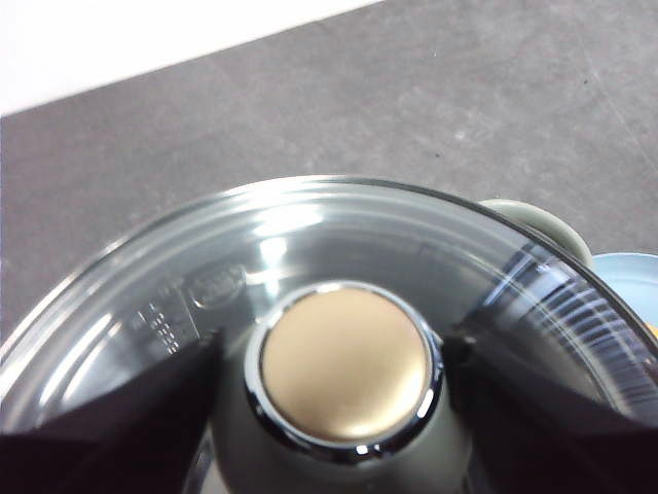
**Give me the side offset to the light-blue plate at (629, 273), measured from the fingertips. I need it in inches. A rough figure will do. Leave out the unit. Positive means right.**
8

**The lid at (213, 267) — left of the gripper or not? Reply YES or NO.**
YES

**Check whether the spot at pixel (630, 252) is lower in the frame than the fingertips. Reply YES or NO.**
NO

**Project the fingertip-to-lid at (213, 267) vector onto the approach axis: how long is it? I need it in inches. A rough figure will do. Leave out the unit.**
3

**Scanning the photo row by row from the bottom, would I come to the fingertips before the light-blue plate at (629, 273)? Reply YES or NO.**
YES

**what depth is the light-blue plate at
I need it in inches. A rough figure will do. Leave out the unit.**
13

